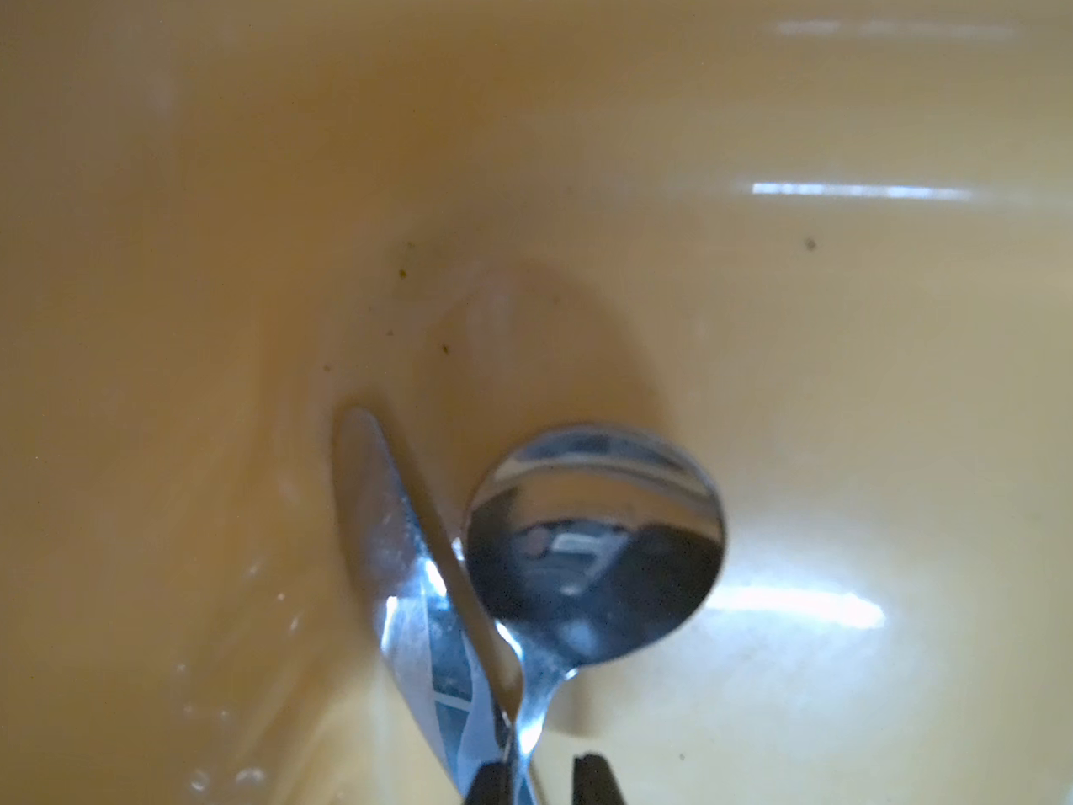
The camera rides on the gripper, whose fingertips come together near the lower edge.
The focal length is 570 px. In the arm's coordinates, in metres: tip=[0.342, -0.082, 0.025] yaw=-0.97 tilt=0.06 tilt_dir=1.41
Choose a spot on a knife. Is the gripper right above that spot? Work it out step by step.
Knife: pixel (403, 566)
Going straight down, the gripper lands at: (525, 757)
Offset right in the image ~ -0.017 m
Offset up in the image ~ 0.038 m
Image right, in the arm's axes = (cos(yaw), sin(yaw)) = (cos(-0.97), sin(-0.97)) = (0.565, -0.825)
Image up, in the arm's axes = (-sin(yaw), cos(yaw)) = (0.825, 0.565)
Move = offset right * image right + offset up * image up = -0.017 * (0.565, -0.825) + 0.038 * (0.825, 0.565) = (0.022, 0.035) m
Target = tip + move = (0.342, -0.082) + (0.022, 0.035) = (0.364, -0.047) m
Length of the move = sqrt(0.022**2 + 0.035**2) = 0.041 m
Lined up (within 0.02 m)? 0.041 >= 0.02, so no
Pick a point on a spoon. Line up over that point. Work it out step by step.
Spoon: pixel (594, 532)
Going straight down, the gripper lands at: (525, 757)
Offset right in the image ~ 0.011 m
Offset up in the image ~ 0.047 m
Image right, in the arm's axes = (cos(yaw), sin(yaw)) = (cos(-0.97), sin(-0.97)) = (0.565, -0.825)
Image up, in the arm's axes = (-sin(yaw), cos(yaw)) = (0.825, 0.565)
Move = offset right * image right + offset up * image up = 0.011 * (0.565, -0.825) + 0.047 * (0.825, 0.565) = (0.045, 0.017) m
Target = tip + move = (0.342, -0.082) + (0.045, 0.017) = (0.387, -0.065) m
Length of the move = sqrt(0.045**2 + 0.017**2) = 0.048 m
Lined up before the move (within 0.02 m)? 0.048 >= 0.02, so no
